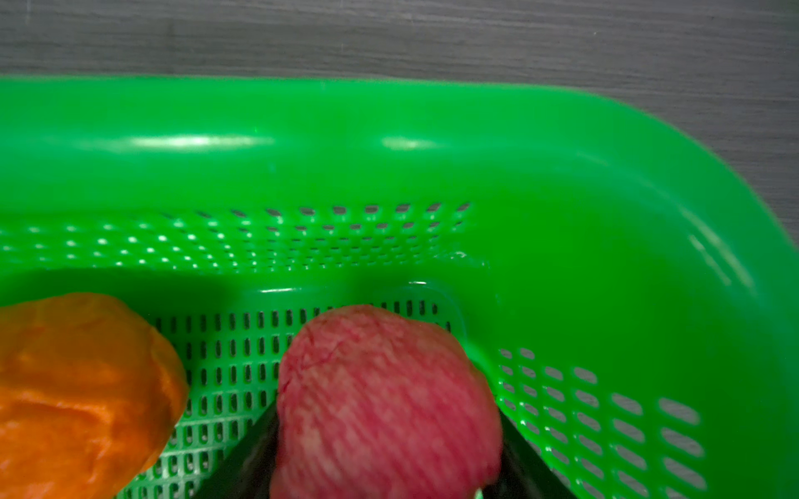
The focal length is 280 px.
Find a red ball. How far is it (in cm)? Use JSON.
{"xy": [385, 388], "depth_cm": 6.7}
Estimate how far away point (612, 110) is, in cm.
5.4
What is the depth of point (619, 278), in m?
0.067
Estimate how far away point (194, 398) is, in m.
0.126
